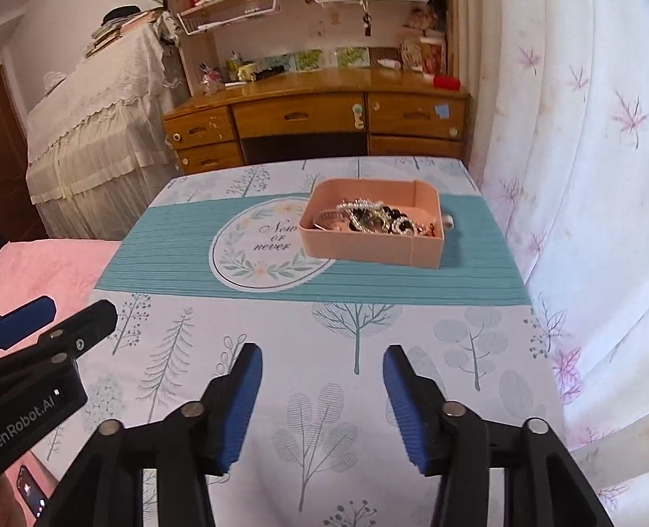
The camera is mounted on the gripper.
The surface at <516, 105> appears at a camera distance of 49.1 centimeters.
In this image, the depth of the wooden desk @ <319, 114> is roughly 94.9 centimeters.
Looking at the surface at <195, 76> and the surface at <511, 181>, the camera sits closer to the surface at <511, 181>.
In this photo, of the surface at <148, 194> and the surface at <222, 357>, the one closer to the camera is the surface at <222, 357>.
